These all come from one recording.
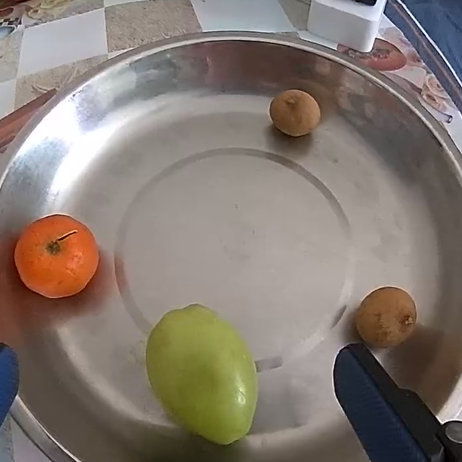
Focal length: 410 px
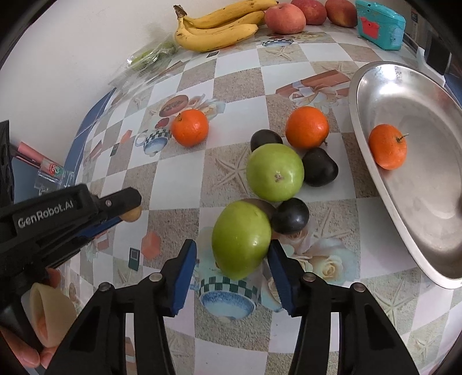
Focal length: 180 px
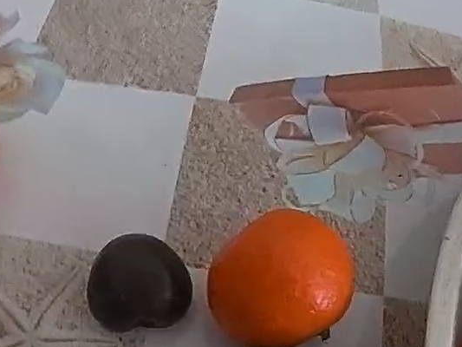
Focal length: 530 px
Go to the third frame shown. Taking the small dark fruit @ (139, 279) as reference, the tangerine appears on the right side in the photo.
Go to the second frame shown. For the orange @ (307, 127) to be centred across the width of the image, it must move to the left.
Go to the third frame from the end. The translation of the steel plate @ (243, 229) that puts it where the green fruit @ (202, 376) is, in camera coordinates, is 0.023 m to the left, 0.051 m down and 0.059 m back.
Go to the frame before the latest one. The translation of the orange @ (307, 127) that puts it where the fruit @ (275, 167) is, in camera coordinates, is 0.030 m to the left, 0.034 m down and 0.016 m back.
